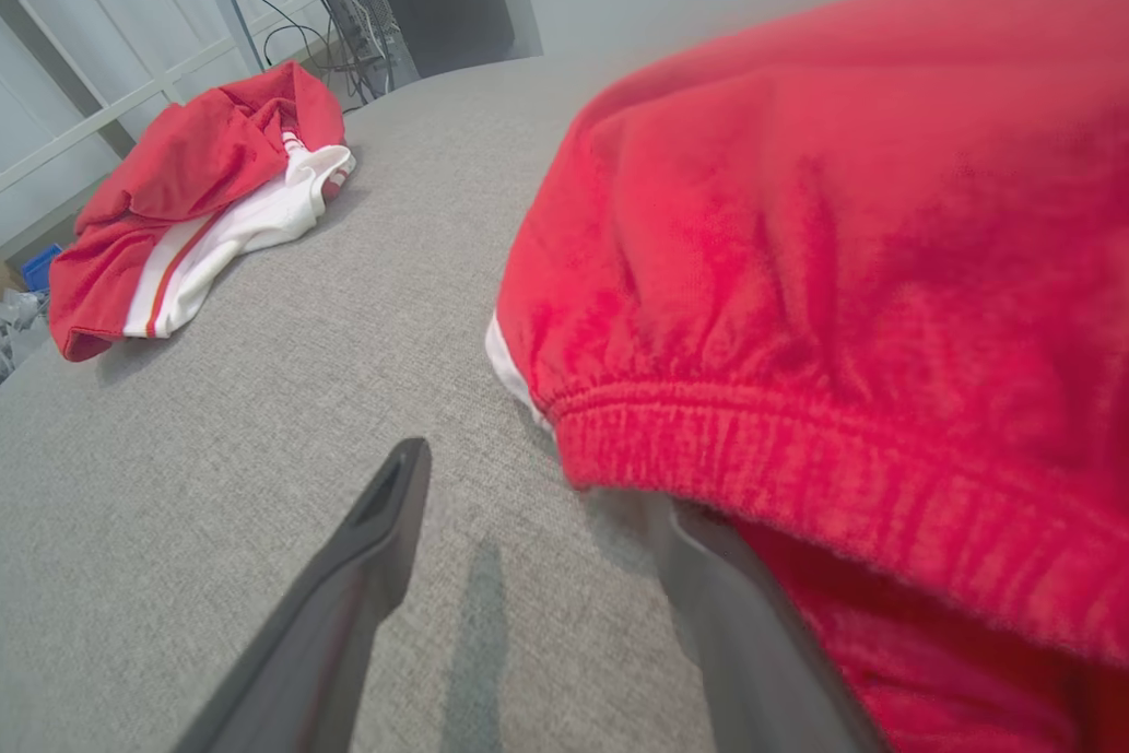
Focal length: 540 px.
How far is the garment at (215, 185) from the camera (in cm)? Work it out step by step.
Actual size ≈ 17.8 cm
Edge pixels: (50, 311), (333, 96)
Size in the image = √((333 − 50)² + (311 − 96)²) = 355 px
Distance from the camera = focal length × actual size ÷ size in the image = 540 × 17.8 ÷ 355 = 27.1 cm
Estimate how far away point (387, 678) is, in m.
0.11
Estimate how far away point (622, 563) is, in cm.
10.9
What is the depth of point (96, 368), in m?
0.26
